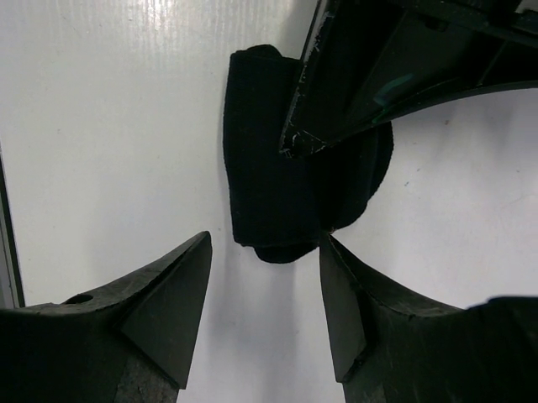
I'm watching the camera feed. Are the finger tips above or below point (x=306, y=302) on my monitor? Above
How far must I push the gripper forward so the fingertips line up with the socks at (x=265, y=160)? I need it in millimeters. Roughly 38 millimeters
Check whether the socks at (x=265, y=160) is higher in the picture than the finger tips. Yes
